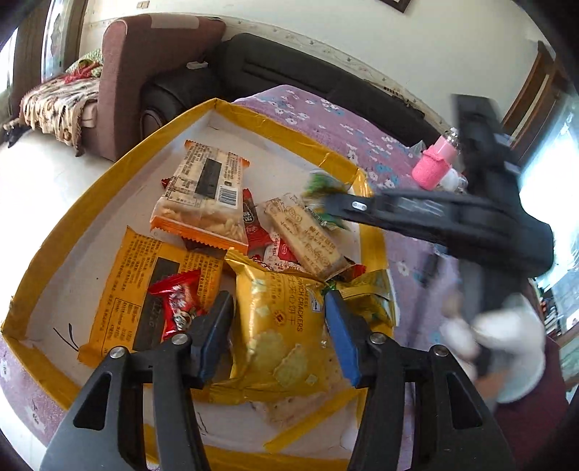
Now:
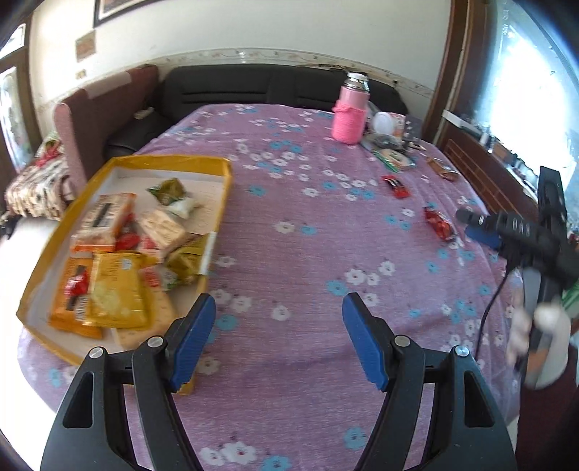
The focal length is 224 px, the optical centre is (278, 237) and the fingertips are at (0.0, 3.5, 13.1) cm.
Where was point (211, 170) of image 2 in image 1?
[338, 172]
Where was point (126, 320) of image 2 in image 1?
[303, 390]
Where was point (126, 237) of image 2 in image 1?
[248, 229]
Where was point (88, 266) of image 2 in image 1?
[184, 267]
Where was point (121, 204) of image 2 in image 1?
[237, 172]
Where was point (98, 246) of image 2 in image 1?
[210, 235]
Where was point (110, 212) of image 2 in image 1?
[224, 179]
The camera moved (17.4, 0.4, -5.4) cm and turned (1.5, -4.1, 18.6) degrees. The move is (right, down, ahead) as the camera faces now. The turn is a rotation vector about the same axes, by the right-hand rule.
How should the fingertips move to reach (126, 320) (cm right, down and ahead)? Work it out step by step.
Match in image 1: (303, 390)
Lens distortion: too large to triangulate
Estimated depth ≈ 14.8 cm
Right of the camera ≈ -13.0 cm
Down from the camera ≈ 7.0 cm
From the fingertips = (right, down, depth) − fingertips = (-13.0, 7.0, 14.8) − (0.0, 3.5, 13.1) = (-13.0, 3.5, 1.7) cm
Would closing now pinch that exact spot? no
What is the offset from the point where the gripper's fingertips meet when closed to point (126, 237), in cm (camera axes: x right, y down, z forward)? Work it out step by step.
Match in image 1: (248, 229)
Lens distortion: too large to triangulate
Estimated depth ≈ 22.7 cm
Right of the camera ≈ -18.6 cm
Down from the camera ≈ -0.1 cm
From the fingertips = (right, down, depth) − fingertips = (-18.6, -0.1, 22.7) − (0.0, 3.5, 13.1) = (-18.6, -3.6, 9.6) cm
Would closing now pinch that exact spot? no
